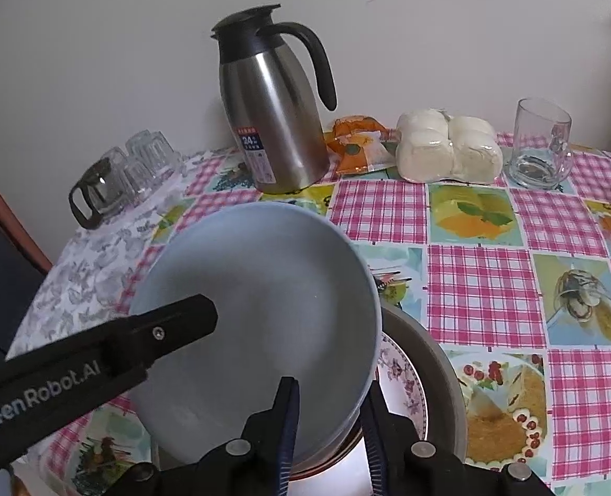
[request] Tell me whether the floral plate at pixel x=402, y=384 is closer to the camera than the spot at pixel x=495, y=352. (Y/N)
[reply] Y.
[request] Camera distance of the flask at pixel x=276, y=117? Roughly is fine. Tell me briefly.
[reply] About 0.40 metres from the camera.
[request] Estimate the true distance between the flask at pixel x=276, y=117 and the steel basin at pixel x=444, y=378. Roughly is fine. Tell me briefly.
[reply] That's roughly 0.36 metres.
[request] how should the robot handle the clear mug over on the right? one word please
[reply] gently
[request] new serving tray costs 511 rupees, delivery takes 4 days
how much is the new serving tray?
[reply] 511 rupees
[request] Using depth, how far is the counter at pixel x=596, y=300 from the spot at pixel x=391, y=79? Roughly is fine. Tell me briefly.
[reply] The distance is about 0.47 metres.
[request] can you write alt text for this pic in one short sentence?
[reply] a robot gripper reaches over dishes on a table with a patterned cloth.
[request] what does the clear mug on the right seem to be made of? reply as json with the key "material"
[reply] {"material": "glass"}
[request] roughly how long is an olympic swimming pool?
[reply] 50 metres
